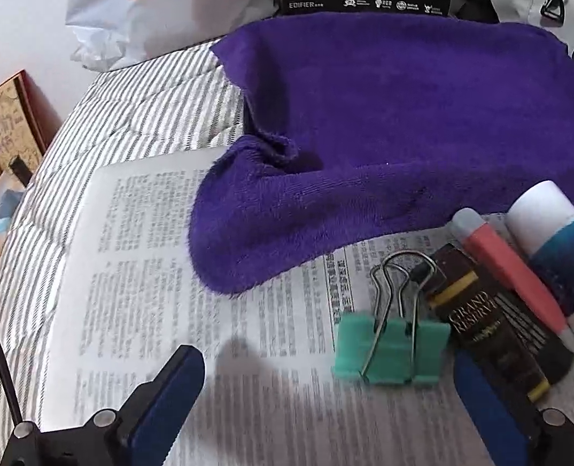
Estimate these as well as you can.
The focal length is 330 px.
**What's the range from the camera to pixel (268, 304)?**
13.9 centimetres

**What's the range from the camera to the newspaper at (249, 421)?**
11.0 centimetres

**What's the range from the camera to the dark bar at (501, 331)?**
10.3 centimetres

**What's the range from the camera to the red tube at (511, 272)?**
12.1 centimetres

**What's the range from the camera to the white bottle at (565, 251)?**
10.5 centimetres

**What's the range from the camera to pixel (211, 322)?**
13.6 centimetres

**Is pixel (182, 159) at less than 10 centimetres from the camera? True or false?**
false

